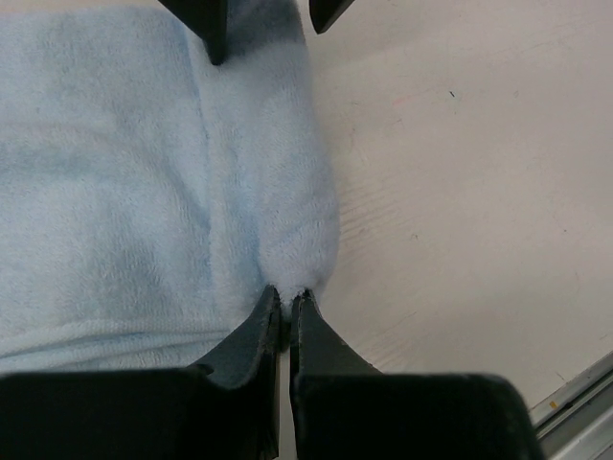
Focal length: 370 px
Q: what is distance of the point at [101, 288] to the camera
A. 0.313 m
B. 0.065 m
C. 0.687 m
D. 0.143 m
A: D
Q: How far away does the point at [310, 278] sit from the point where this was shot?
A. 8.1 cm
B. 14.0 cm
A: B
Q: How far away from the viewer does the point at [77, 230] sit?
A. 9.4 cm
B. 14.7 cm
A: B
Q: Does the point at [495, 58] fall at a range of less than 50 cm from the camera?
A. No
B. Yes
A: B
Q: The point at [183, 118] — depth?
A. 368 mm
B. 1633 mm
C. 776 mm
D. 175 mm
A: D
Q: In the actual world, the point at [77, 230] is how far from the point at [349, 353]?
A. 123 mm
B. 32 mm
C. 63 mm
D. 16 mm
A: A
